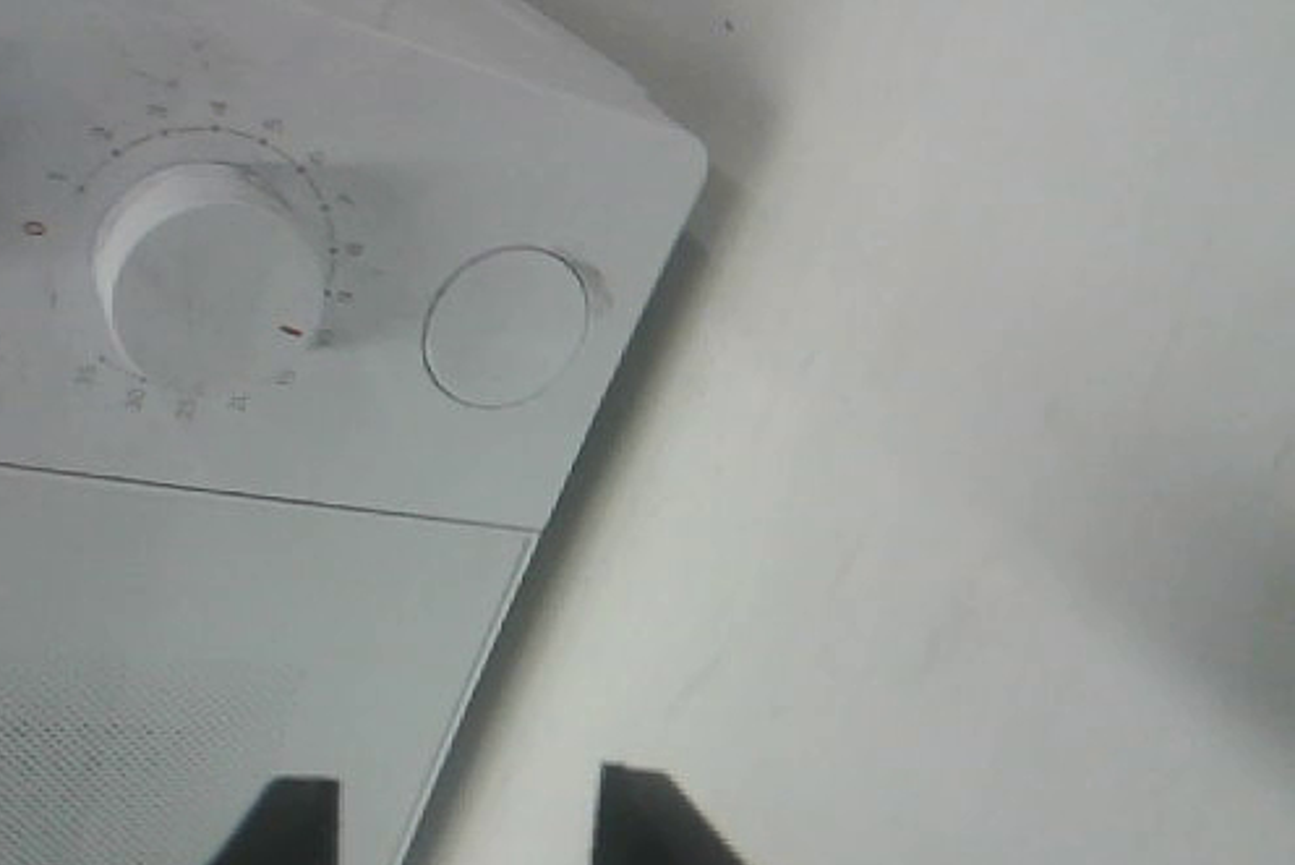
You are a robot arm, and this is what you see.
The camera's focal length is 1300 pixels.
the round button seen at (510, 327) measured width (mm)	34
